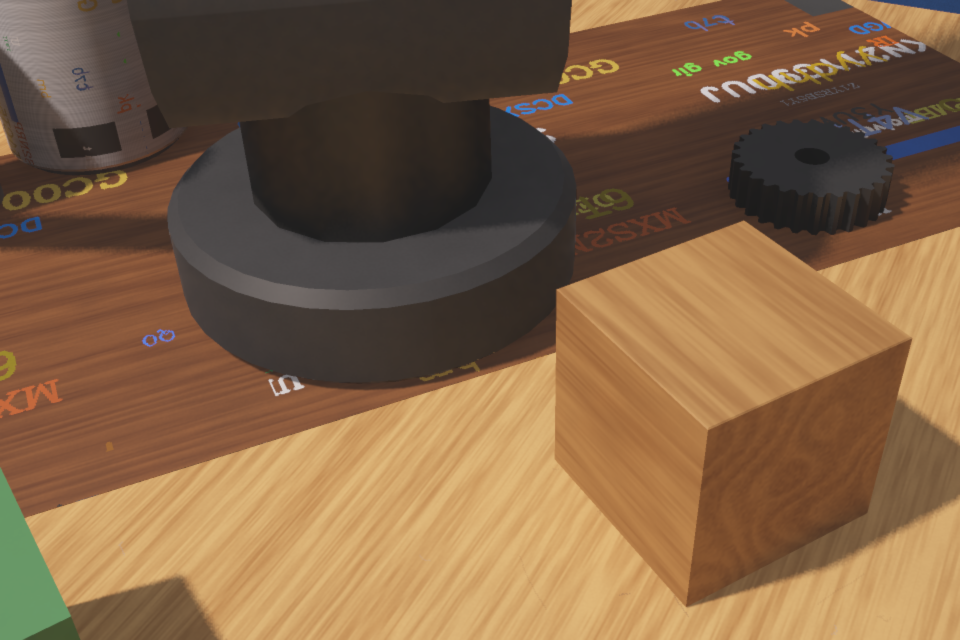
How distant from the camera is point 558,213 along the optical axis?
34.9 centimetres

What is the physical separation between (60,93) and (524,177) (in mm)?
184

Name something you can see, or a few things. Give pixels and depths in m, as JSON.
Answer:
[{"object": "gear", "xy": [810, 176], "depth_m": 0.397}]

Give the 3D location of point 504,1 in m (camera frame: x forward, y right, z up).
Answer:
(0.286, 0.006, 0.081)

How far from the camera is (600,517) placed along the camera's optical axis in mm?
294

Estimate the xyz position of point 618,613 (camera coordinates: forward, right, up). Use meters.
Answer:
(0.270, 0.033, -0.070)

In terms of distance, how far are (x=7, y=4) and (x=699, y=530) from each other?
1.007 ft

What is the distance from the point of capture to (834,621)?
0.266 m

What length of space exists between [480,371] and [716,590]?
0.338ft

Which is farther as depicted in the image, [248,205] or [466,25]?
[248,205]

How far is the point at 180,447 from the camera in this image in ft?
1.050

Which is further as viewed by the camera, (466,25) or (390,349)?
(390,349)

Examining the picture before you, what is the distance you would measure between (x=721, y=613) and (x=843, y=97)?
0.283m

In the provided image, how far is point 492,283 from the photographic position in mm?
327

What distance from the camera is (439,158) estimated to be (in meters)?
0.329

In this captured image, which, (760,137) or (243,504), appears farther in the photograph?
(760,137)

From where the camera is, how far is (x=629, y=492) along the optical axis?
0.908 feet

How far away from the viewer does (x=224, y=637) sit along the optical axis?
268 mm
